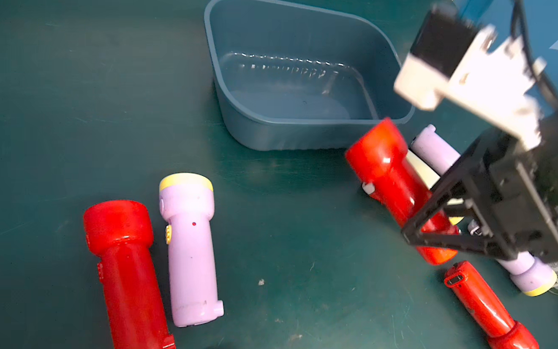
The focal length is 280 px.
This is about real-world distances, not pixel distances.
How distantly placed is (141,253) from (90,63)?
20.9 cm

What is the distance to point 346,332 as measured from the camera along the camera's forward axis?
10.34 inches

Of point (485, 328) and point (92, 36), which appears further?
point (92, 36)

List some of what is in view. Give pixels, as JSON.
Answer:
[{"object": "dark blue-grey storage box", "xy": [302, 127]}]

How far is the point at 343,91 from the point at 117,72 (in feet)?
0.88

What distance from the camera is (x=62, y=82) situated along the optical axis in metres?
0.32

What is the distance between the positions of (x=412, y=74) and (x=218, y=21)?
258 millimetres

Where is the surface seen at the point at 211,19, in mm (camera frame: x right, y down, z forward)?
(-67, -149, 334)

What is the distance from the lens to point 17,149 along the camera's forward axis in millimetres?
279

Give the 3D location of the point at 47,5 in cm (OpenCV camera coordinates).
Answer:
(-23.3, -15.9, 35.4)

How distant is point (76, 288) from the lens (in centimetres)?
23.8

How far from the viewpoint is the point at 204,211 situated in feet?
0.82

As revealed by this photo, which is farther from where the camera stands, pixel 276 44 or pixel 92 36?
pixel 276 44

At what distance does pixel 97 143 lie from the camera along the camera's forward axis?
29.6cm

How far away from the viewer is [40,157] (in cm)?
27.9

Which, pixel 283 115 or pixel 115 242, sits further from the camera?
pixel 283 115

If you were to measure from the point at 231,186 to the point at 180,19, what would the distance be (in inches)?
8.41

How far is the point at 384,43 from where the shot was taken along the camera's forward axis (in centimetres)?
38.8
